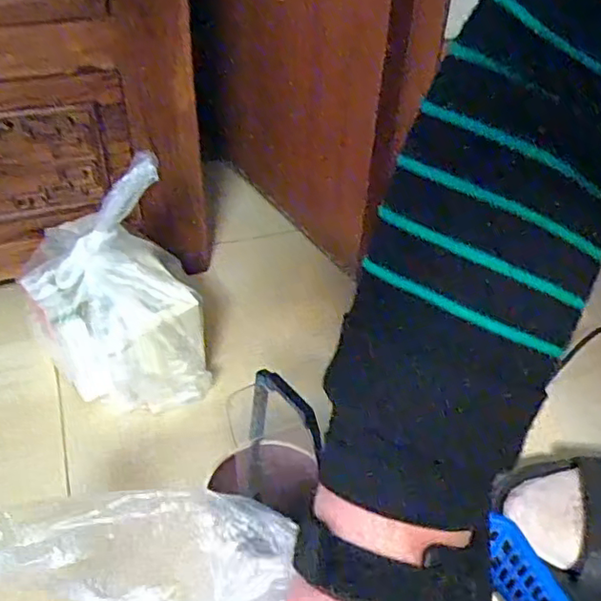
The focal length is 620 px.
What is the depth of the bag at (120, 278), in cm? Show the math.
Edge pixels: (133, 159), (205, 393)
Actual size ≈ 18.9 cm
Apparent size = sqrt((205 - 133)^2 + (393 - 159)^2) = 245 px
Distance = focal length * actual size / apparent size = 620 * 18.9 / 245 = 47.8 cm
